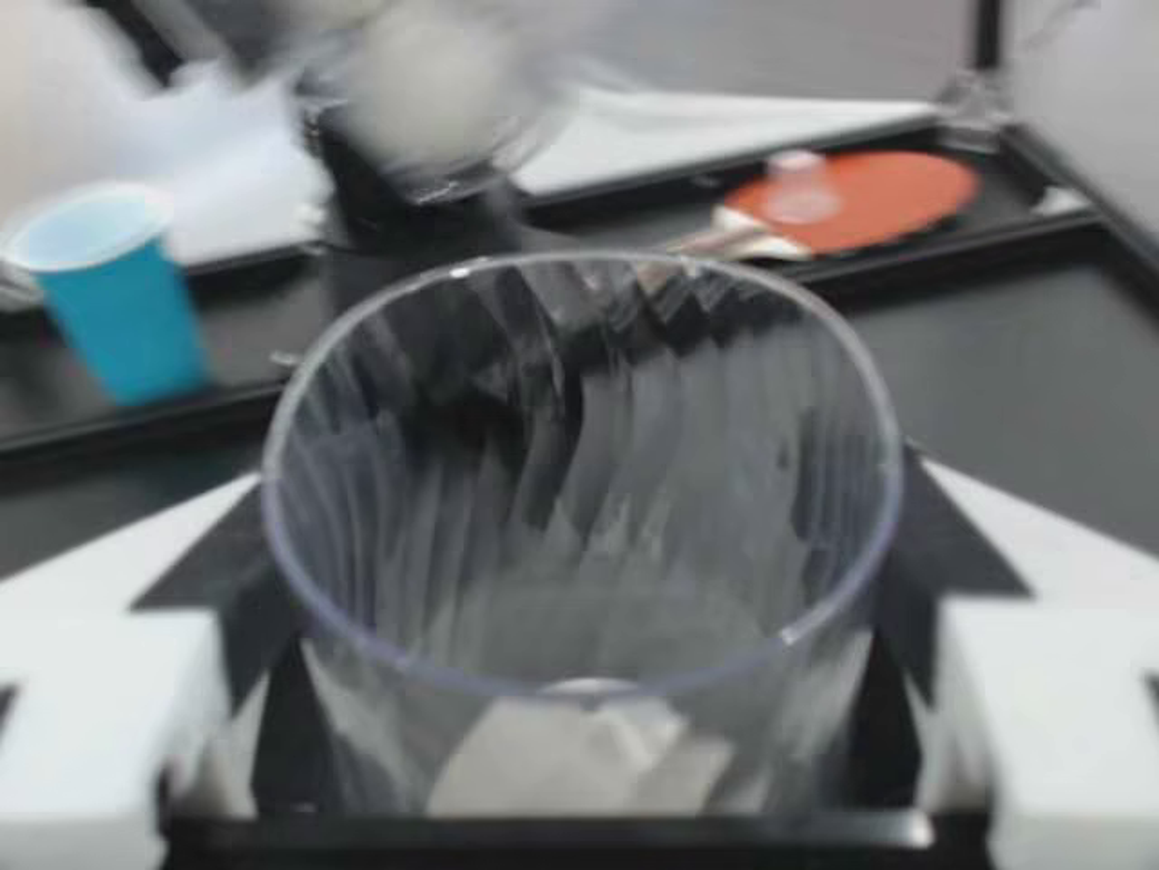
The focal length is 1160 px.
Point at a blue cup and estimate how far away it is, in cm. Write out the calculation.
Pixel: (118, 289)
Opposite edges: (76, 190), (126, 405)
Size in the image = sqrt((126 - 76)^2 + (405 - 190)^2) = 221 px
Physical size ≈ 13.5 cm
Depth = focal length * physical size / size in the image = 1160 * 13.5 / 221 = 70.9 cm
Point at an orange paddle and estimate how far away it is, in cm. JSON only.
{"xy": [844, 198], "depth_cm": 79.3}
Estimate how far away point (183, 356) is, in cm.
71.2
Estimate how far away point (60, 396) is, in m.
0.742
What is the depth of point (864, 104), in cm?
93.0
